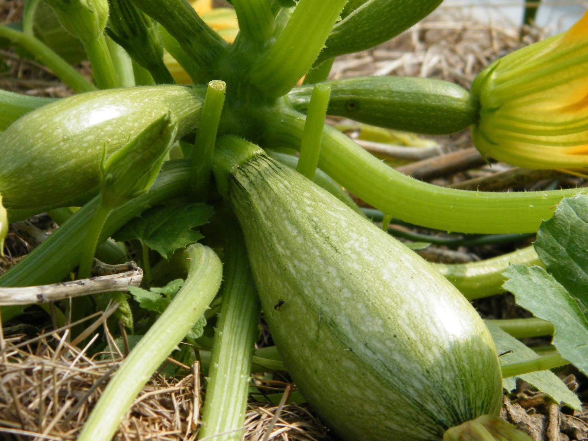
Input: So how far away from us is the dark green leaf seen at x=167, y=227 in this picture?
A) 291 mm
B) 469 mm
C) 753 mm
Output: B
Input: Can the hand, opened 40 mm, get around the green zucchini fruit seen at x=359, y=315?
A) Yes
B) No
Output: B
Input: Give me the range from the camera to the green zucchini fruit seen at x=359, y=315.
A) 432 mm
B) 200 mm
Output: A
